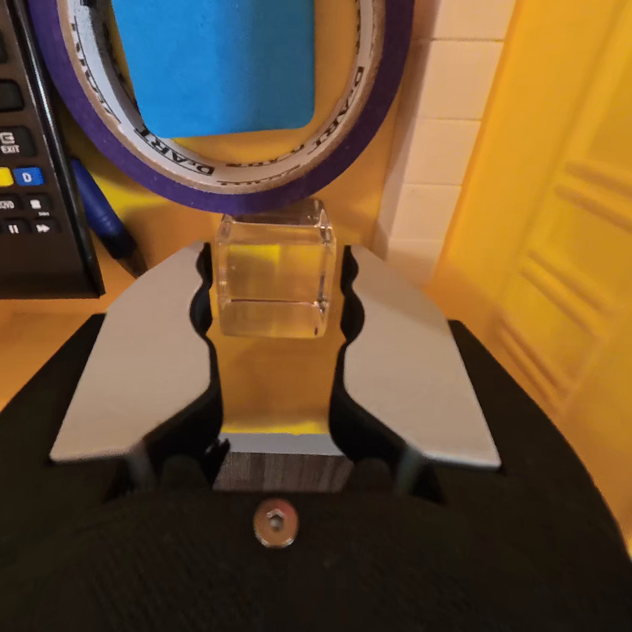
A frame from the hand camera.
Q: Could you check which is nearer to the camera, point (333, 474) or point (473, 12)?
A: point (473, 12)
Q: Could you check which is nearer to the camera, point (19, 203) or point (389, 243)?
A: point (19, 203)
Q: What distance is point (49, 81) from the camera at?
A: about 3.3in
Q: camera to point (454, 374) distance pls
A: about 3.3in
